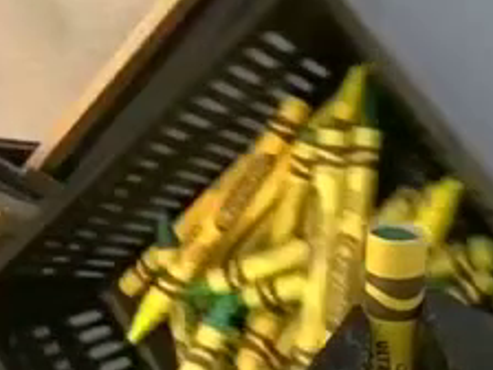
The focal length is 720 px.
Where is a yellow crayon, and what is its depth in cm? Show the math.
Pixel: (249, 199)
Edge pixels: (146, 335), (307, 109)
Size in pixels = √((307 − 146)² + (335 − 109)²) = 277 px
Actual size ≈ 9.7 cm
Depth = focal length × actual size ÷ size in pixels = 720 × 9.7 ÷ 277 = 25.2 cm
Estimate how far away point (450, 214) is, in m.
0.20
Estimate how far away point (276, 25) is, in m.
0.20
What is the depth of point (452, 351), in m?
0.08
